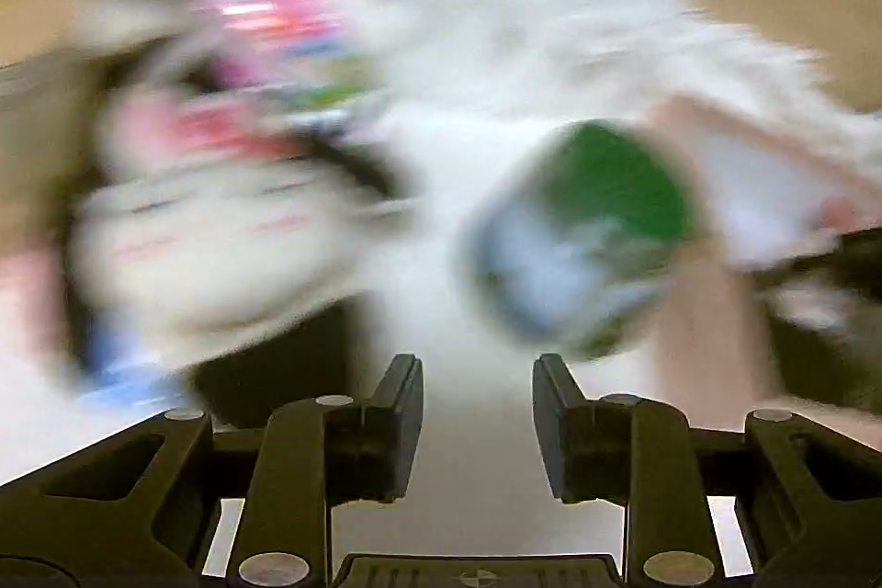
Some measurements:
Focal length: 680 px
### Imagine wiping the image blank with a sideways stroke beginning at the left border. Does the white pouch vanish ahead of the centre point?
Yes

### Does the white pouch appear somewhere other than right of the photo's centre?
Yes

